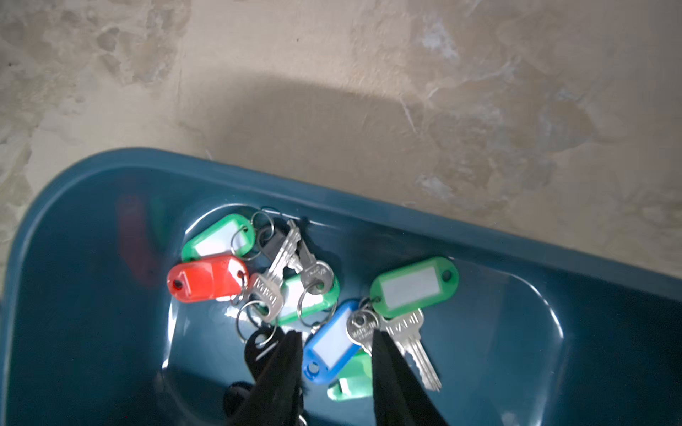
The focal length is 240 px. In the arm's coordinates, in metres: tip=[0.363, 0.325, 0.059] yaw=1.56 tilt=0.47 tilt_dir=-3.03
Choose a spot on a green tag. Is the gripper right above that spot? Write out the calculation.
Green tag: pixel (415, 286)
Going straight down, the gripper lands at: (342, 307)
Gap right in the picture ≈ 0.039 m
Gap up in the picture ≈ 0.014 m
Picture right, in the arm's axes = (cos(yaw), sin(yaw)) = (cos(1.56), sin(1.56)) = (0.011, 1.000)
Picture up, in the arm's axes = (-sin(yaw), cos(yaw)) = (-1.000, 0.011)
Move = gap right × picture right + gap up × picture up = 0.039 × (0.011, 1.000) + 0.014 × (-1.000, 0.011) = (-0.014, 0.039) m
Goal = tip + move = (0.363, 0.325) + (-0.014, 0.039) = (0.349, 0.364) m
Distance to move = √((-0.014)² + 0.039²) = 0.041 m
Lined up (within 0.02 m)? 0.041 ≥ 0.02, so no
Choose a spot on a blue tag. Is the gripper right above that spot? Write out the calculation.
Blue tag: pixel (329, 350)
Going straight down, the gripper lands at: (342, 307)
Gap right in the picture ≈ -0.008 m
Gap up in the picture ≈ -0.022 m
Picture right, in the arm's axes = (cos(yaw), sin(yaw)) = (cos(1.56), sin(1.56)) = (0.011, 1.000)
Picture up, in the arm's axes = (-sin(yaw), cos(yaw)) = (-1.000, 0.011)
Move = gap right × picture right + gap up × picture up = -0.008 × (0.011, 1.000) + (-0.022) × (-1.000, 0.011) = (0.022, -0.008) m
Goal = tip + move = (0.363, 0.325) + (0.022, -0.008) = (0.385, 0.317) m
Distance to move = √(0.022² + (-0.008)²) = 0.023 m
Lined up (within 0.02 m)? 0.023 ≥ 0.02, so no
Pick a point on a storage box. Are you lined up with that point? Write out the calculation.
Storage box: pixel (257, 178)
Going straight down, the gripper lands at: (342, 307)
Gap right in the picture ≈ -0.023 m
Gap up in the picture ≈ 0.060 m
Picture right, in the arm's axes = (cos(yaw), sin(yaw)) = (cos(1.56), sin(1.56)) = (0.011, 1.000)
Picture up, in the arm's axes = (-sin(yaw), cos(yaw)) = (-1.000, 0.011)
Move = gap right × picture right + gap up × picture up = -0.023 × (0.011, 1.000) + 0.060 × (-1.000, 0.011) = (-0.060, -0.022) m
Goal = tip + move = (0.363, 0.325) + (-0.060, -0.022) = (0.303, 0.303) m
Distance to move = √((-0.060)² + (-0.022)²) = 0.064 m
Lined up (within 0.02 m)? 0.064 ≥ 0.02, so no
